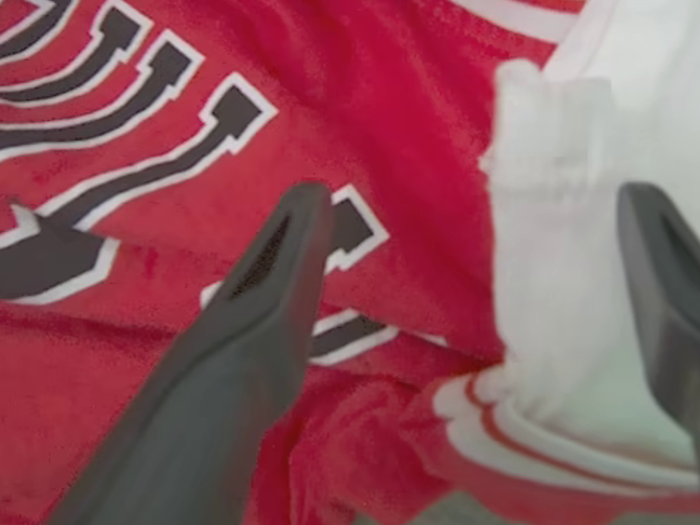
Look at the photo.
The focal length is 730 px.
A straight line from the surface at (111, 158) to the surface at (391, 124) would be 0.054 m long.
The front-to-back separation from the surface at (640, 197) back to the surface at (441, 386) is 0.036 m.
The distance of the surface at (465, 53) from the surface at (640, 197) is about 0.064 m.
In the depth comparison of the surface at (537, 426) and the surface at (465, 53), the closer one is the surface at (537, 426).
